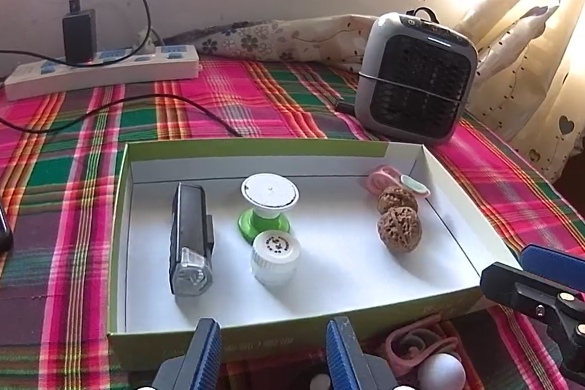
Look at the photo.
**Question:** Not the length, the width: how wide is the white cap located at (273, 260)? [cm] Answer in JSON.
**Answer:** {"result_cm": 2.5}

**Question:** Which has more distance from the camera: the white cap located at (273, 260) or the power strip? Answer in JSON.
**Answer:** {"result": "power strip"}

